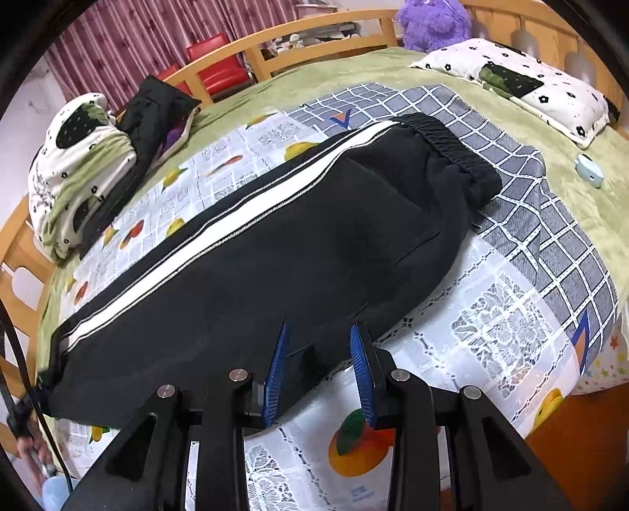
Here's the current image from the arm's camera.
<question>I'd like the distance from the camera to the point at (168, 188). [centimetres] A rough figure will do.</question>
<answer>45</answer>
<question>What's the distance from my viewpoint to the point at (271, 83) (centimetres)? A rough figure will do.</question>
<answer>72</answer>
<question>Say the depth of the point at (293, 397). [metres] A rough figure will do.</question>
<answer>0.16</answer>
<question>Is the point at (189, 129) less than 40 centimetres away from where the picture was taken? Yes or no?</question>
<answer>no</answer>
